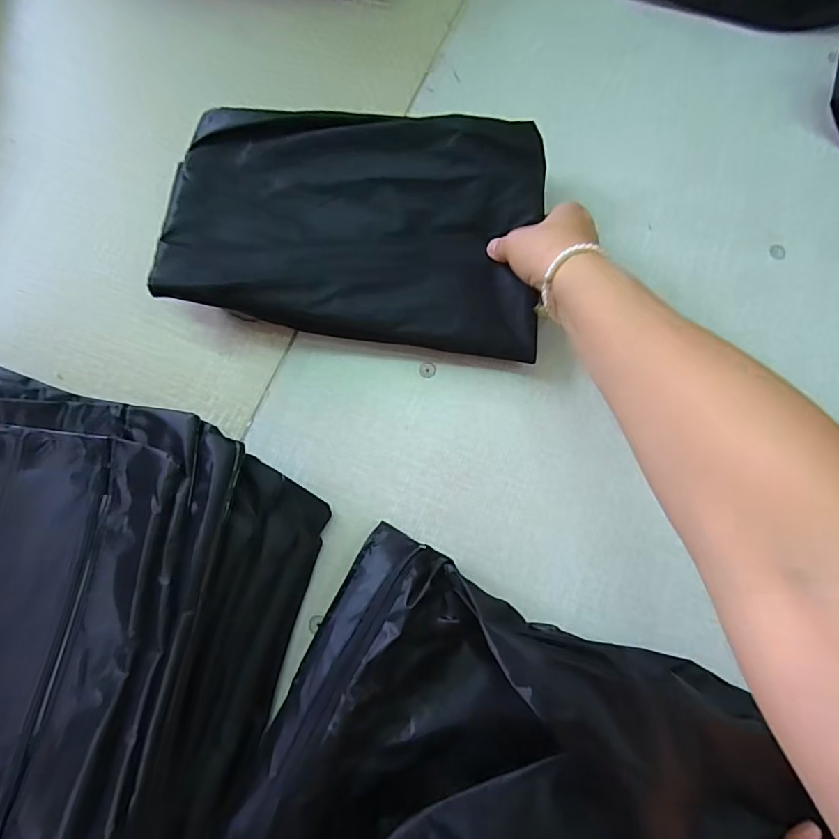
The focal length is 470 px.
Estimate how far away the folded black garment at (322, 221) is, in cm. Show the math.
Opposite edges: (156, 251), (538, 299)
Physical size ~ 31.7 cm
Apparent size = sqrt((538 - 156)**2 + (299 - 251)**2) = 385 px
Distance from the camera = focal length * physical size / apparent size = 470 * 31.7 / 385 = 38.7 cm
